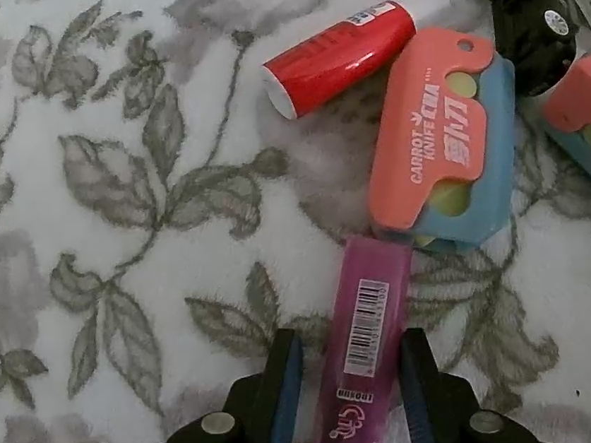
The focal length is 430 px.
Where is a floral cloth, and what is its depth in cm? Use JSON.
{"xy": [55, 215], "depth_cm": 13.7}
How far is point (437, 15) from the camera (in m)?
0.154
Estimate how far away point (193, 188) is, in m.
0.138
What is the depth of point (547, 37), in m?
0.117
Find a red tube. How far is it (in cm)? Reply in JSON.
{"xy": [318, 69], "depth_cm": 12.6}
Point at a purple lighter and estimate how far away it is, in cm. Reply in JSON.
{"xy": [361, 356], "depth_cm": 11.3}
